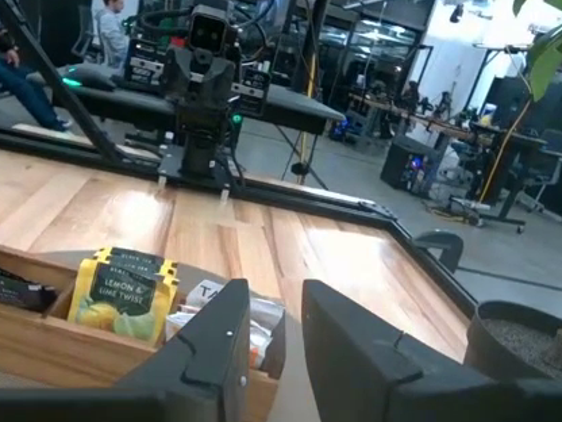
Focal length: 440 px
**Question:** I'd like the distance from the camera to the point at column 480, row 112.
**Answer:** About 502.2 cm

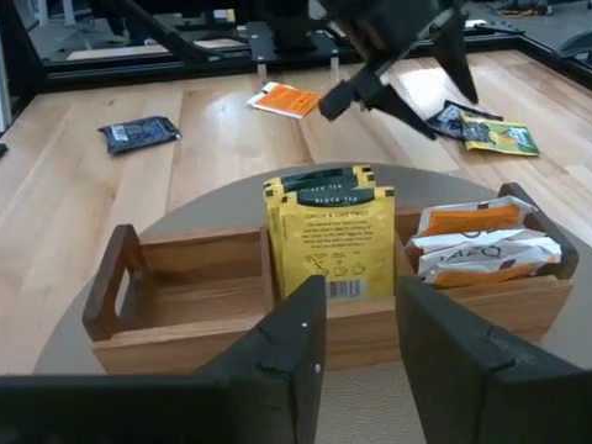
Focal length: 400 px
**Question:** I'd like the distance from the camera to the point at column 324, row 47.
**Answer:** About 58.7 cm

